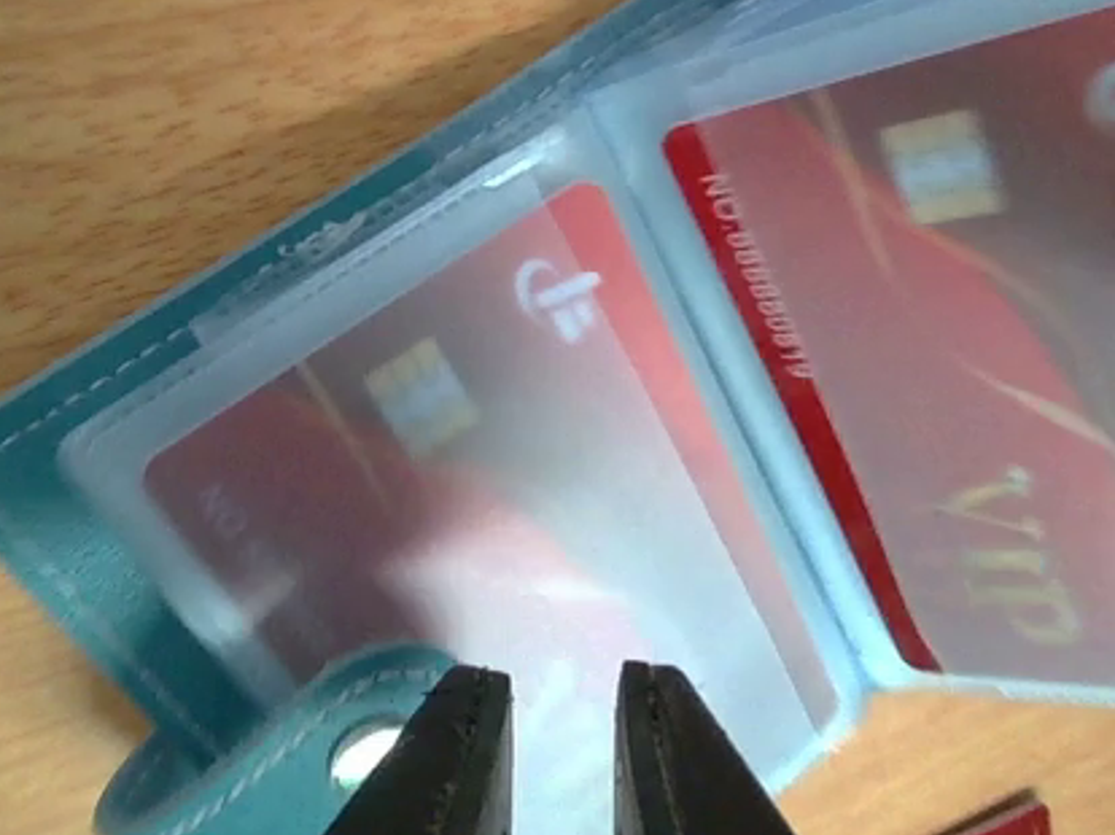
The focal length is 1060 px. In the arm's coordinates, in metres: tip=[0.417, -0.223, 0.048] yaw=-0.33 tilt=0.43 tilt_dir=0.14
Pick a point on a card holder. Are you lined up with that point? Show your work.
Card holder: at (76, 478)
Going straight down, the gripper lands at: (488, 609)
Gap right in the picture: about -0.040 m
Gap up in the picture: about 0.020 m
Picture right, in the arm's axes = (cos(yaw), sin(yaw)) = (cos(-0.33), sin(-0.33)) = (0.946, -0.324)
Picture up, in the arm's axes = (-sin(yaw), cos(yaw)) = (0.324, 0.946)
Move = gap right * picture right + gap up * picture up = -0.040 * (0.946, -0.324) + 0.020 * (0.324, 0.946) = (-0.031, 0.032) m
New position = tip + move = (0.417, -0.223) + (-0.031, 0.032) = (0.386, -0.191) m
Length of the move = sqrt((-0.031)^2 + 0.032^2) = 0.045 m
Lined up (within 0.02 m)? 0.045 >= 0.02, so no
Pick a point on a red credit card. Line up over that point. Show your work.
Red credit card: at (1030, 351)
Going straight down, the gripper lands at: (488, 609)
Gap right in the picture: about 0.047 m
Gap up in the picture: about 0.031 m
Picture right, in the arm's axes = (cos(yaw), sin(yaw)) = (cos(-0.33), sin(-0.33)) = (0.946, -0.324)
Picture up, in the arm's axes = (-sin(yaw), cos(yaw)) = (0.324, 0.946)
Move = gap right * picture right + gap up * picture up = 0.047 * (0.946, -0.324) + 0.031 * (0.324, 0.946) = (0.055, 0.014) m
New position = tip + move = (0.417, -0.223) + (0.055, 0.014) = (0.472, -0.209) m
Length of the move = sqrt(0.055^2 + 0.014^2) = 0.057 m
Lined up to begin with (within 0.02 m)? 0.057 >= 0.02, so no
